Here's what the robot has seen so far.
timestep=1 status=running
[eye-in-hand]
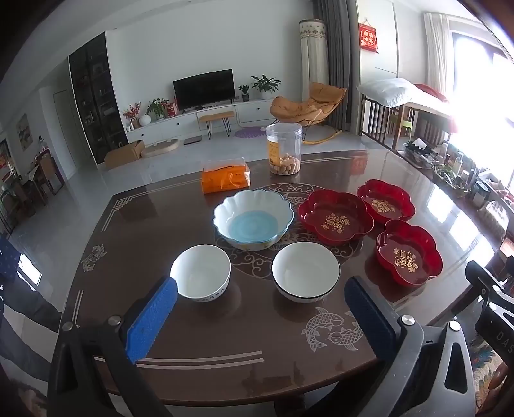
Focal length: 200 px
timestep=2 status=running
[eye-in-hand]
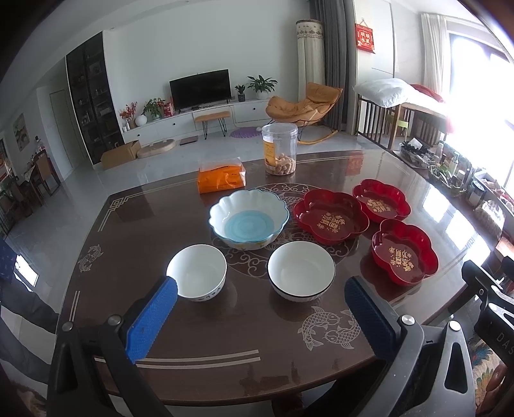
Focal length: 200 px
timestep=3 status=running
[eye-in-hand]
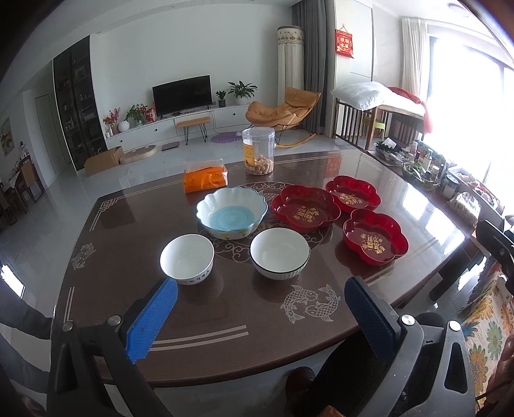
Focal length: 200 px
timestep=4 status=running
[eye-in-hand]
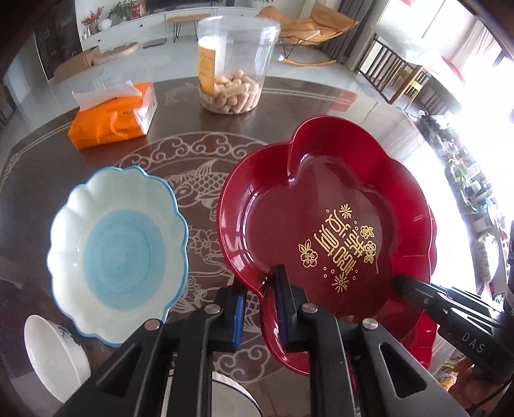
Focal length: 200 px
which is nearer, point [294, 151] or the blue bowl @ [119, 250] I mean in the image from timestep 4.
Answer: Point [294, 151]
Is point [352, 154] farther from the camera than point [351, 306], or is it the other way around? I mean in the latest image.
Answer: Point [352, 154]
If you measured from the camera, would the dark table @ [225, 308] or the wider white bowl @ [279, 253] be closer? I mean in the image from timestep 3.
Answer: The dark table
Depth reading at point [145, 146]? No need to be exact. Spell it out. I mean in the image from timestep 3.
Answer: Two thousand four hundred fifty-one millimetres
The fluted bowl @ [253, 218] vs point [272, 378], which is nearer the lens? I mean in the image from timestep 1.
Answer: Point [272, 378]
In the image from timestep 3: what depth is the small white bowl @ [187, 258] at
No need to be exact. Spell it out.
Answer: Three hundred ninety-three millimetres
